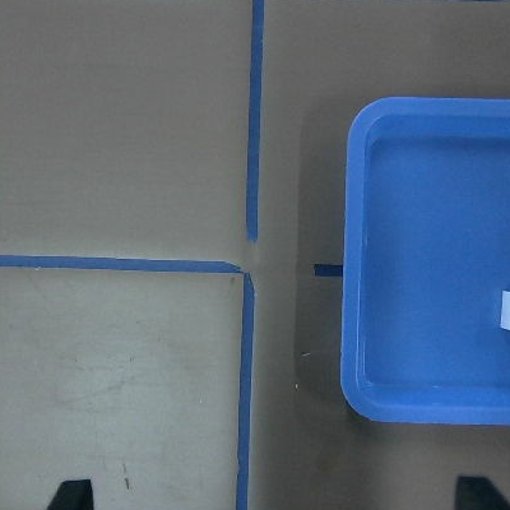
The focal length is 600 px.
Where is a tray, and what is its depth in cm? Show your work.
Pixel: (478, 199)
Edge pixels: (488, 422), (495, 101)
Size in the image = √((495 - 488)² + (422 - 101)²) = 321 px
Physical size ≈ 25.3 cm
Depth = focal length × physical size / size in the image = 600 × 25.3 / 321 = 47.3 cm
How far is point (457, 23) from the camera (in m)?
0.486
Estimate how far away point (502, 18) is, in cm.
48.4
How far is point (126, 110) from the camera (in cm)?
49.9
